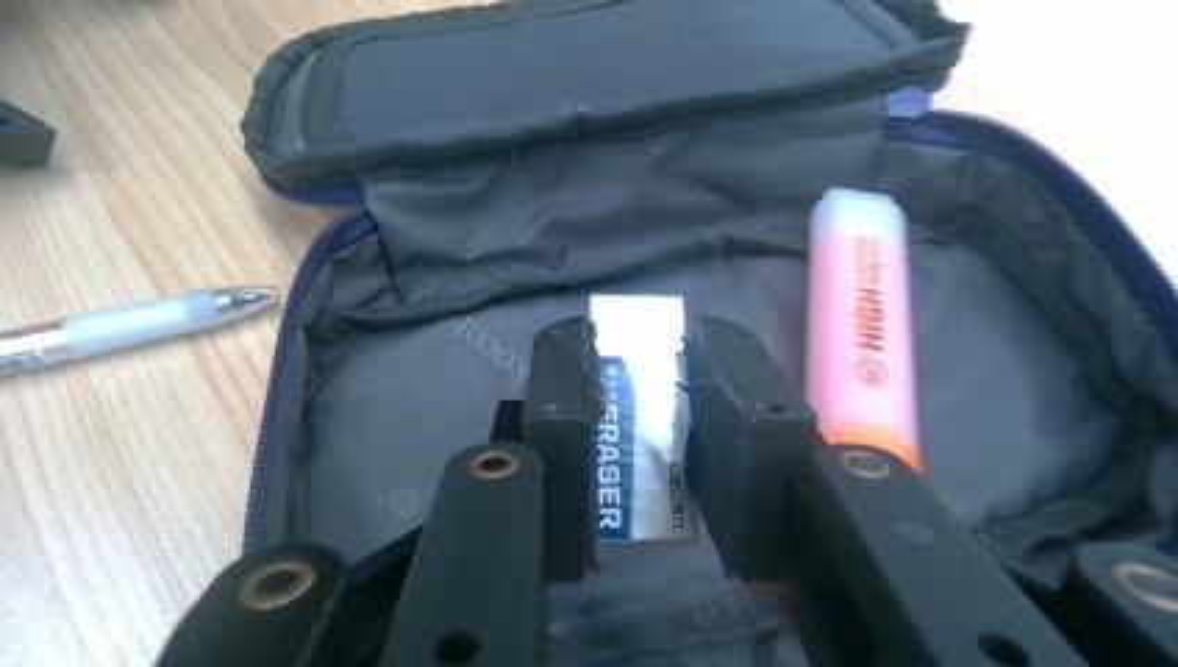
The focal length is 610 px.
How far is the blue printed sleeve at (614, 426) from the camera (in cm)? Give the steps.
Real span ≈ 2.8 cm
Edges: (614, 359), (614, 537)
Apparent span = 537 − 359 = 178 px
Distance = focal length × real span / apparent span = 610 × 2.8 / 178 = 9.6 cm
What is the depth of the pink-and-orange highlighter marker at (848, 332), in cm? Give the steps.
Real span ≈ 2.6 cm
Edges: (805, 335), (911, 328)
Apparent span = √((911 − 805)² + (335 − 328)²) = 106 px
Distance = focal length × real span / apparent span = 610 × 2.6 / 106 = 15.0 cm
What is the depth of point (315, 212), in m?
0.195
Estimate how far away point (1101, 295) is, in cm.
14.9
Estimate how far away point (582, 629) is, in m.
0.130
